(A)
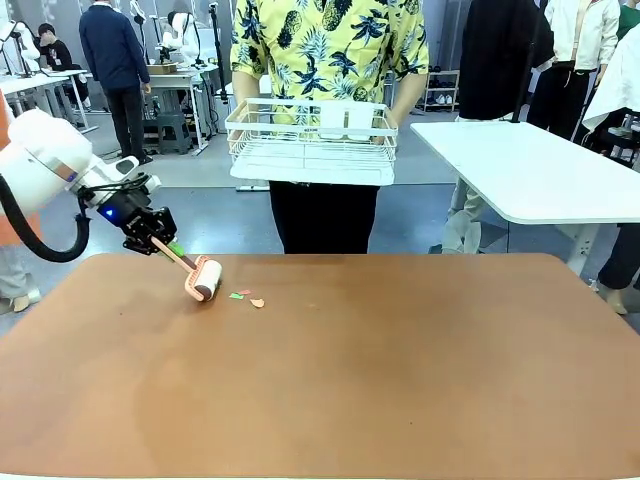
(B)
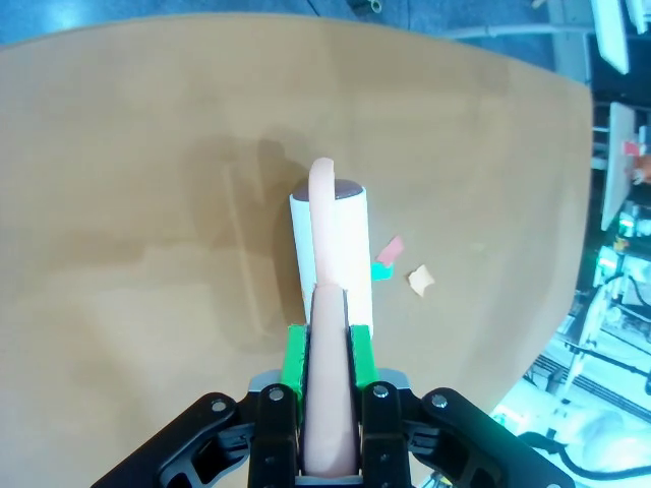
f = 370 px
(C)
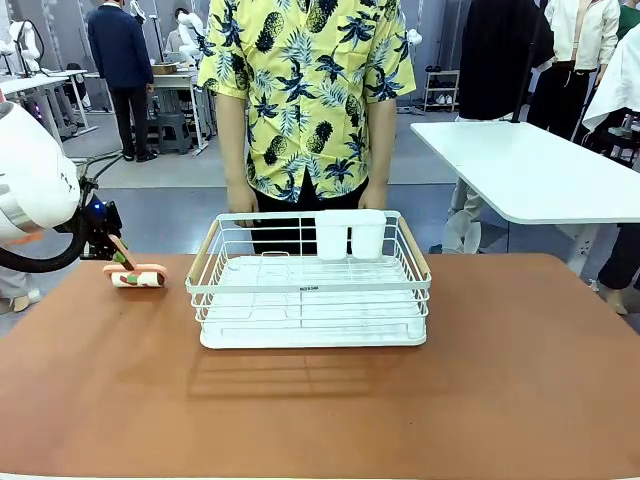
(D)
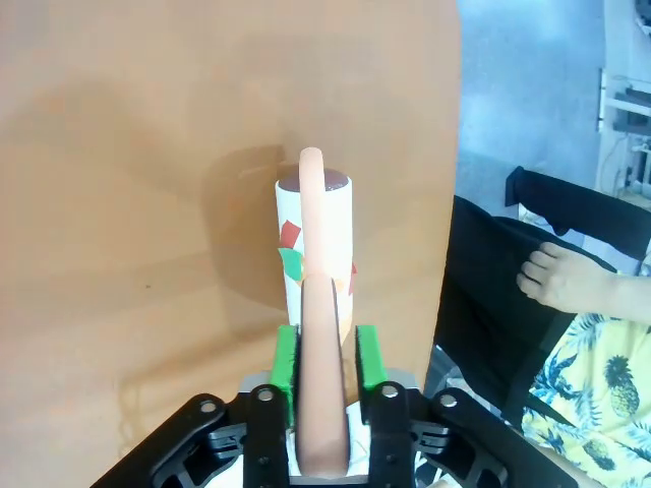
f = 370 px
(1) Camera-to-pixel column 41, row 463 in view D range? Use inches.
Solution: about 7.7 inches
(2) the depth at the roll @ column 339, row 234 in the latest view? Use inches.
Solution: about 7.0 inches
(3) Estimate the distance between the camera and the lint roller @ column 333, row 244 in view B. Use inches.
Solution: about 6.1 inches
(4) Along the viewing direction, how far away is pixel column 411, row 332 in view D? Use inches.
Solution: about 13.8 inches
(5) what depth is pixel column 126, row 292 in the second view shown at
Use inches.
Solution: about 6.7 inches
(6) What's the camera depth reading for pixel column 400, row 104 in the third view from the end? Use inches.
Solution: about 10.1 inches
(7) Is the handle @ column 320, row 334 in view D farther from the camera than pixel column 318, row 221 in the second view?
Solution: no
